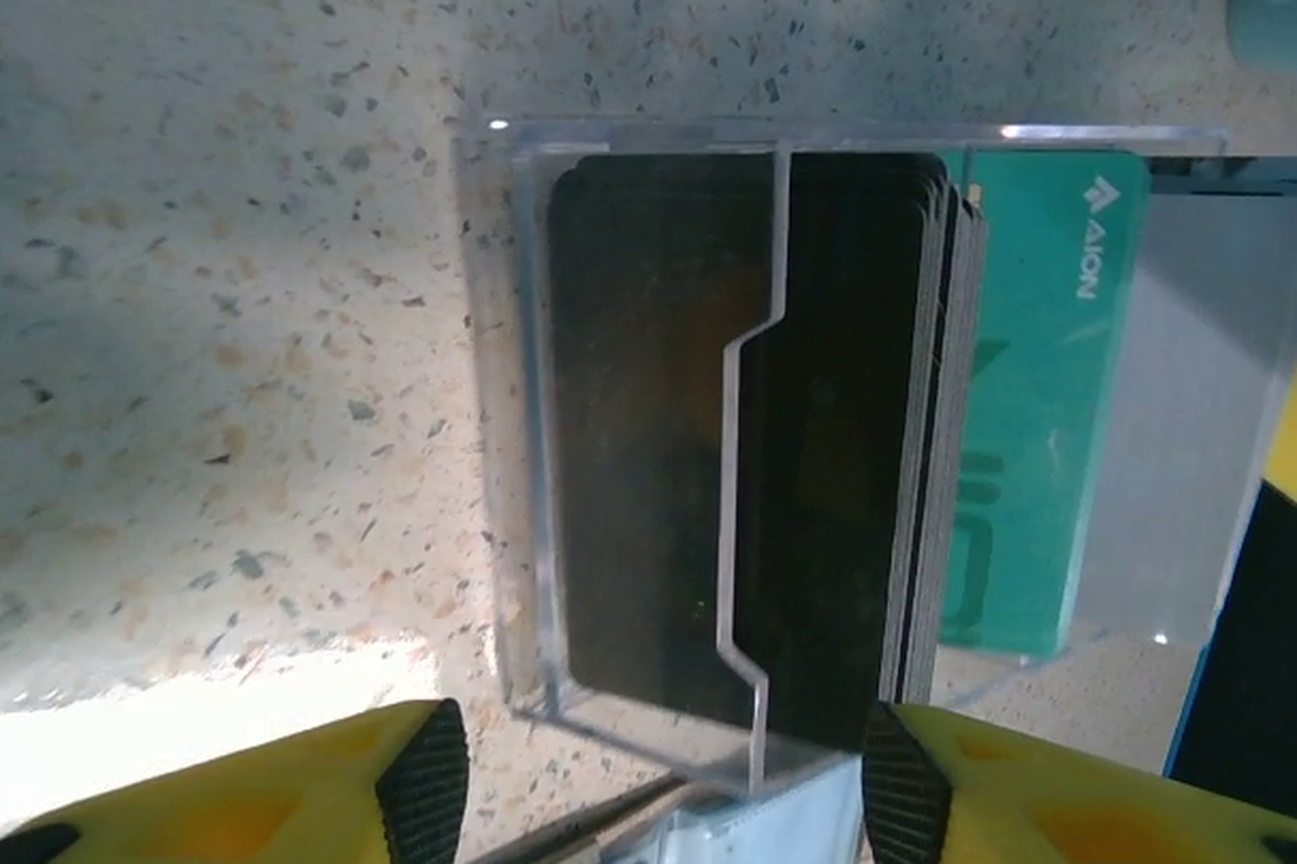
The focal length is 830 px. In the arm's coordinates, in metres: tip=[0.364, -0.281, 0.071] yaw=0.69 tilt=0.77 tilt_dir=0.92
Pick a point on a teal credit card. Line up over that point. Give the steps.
Teal credit card: at (1063, 210)
Spot straight below the gripper: (417, 568)
Error right in the image ≈ 0.086 m
Error up in the image ≈ 0.055 m
Image right, in the arm's axes = (cos(yaw), sin(yaw)) = (cos(0.69), sin(0.69)) = (0.771, 0.637)
Image up, in the arm's axes = (-sin(yaw), cos(yaw)) = (-0.637, 0.771)
Move = error right * image right + error up * image up = 0.086 * (0.771, 0.637) + 0.055 * (-0.637, 0.771) = (0.031, 0.097) m
New position = tip + move = (0.364, -0.281) + (0.031, 0.097) = (0.395, -0.184) m
Length of the move = sqrt(0.031^2 + 0.097^2) = 0.102 m
Lined up to begin with (within 0.02 m)? 0.102 >= 0.02, so no
